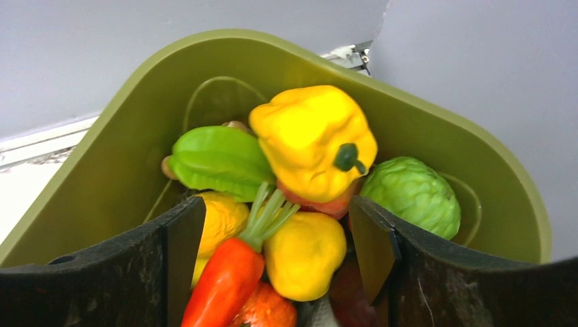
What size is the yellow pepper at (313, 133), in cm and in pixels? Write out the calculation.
True span ≈ 8.2 cm
Opposite edges: (291, 89), (343, 192)
Span in the image = √((343 - 291)² + (192 - 89)²) = 115 px
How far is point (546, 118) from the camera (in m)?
0.22
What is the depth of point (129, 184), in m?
0.22
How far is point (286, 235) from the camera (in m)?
0.24
